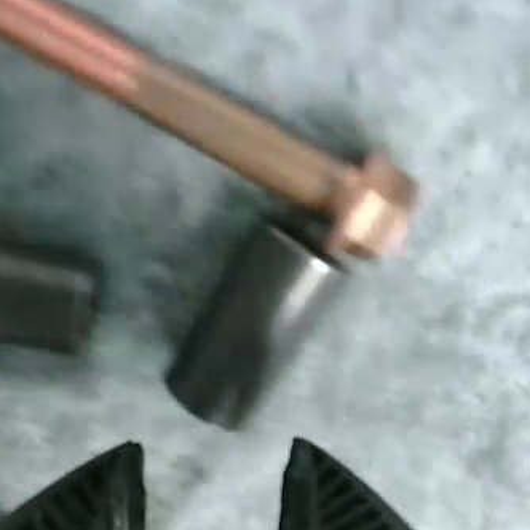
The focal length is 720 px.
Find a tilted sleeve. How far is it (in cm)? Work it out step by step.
Pixel: (248, 324)
Opposite edges: (209, 295), (295, 355)
Size in pixels = sqrt((295 - 209)^2 + (355 - 295)^2) = 105 px
Physical size ≈ 1.8 cm
Depth = focal length * physical size / size in pixels = 720 * 1.8 / 105 = 12.3 cm
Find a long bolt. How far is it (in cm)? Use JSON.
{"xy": [193, 107], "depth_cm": 11.3}
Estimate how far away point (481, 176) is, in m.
0.12
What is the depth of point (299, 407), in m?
0.14
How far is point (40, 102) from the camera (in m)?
0.12
